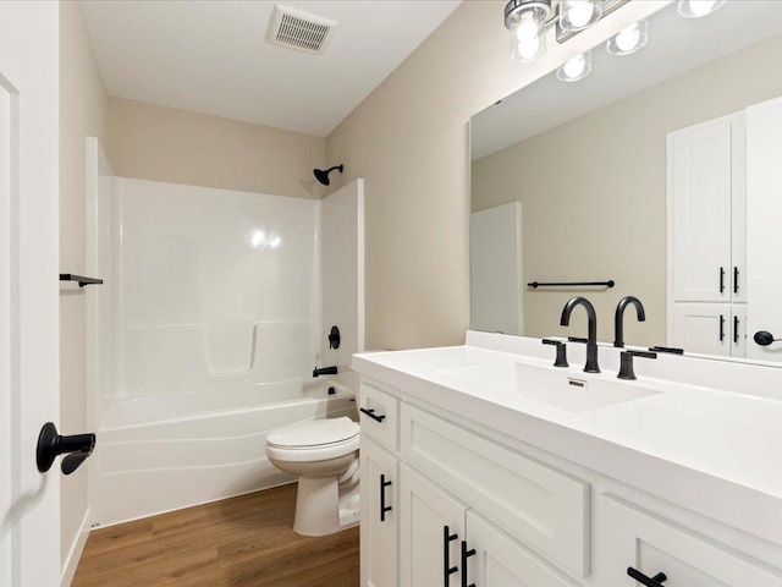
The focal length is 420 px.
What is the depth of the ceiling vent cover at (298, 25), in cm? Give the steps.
Edge pixels: (269, 20), (329, 37)
Actual span ≈ 30.5 cm
Span in pixels = √((329 - 269)² + (37 - 20)²) = 62 px
Distance = focal length · actual span / span in pixels = 420 · 30.5 / 62 = 206.6 cm
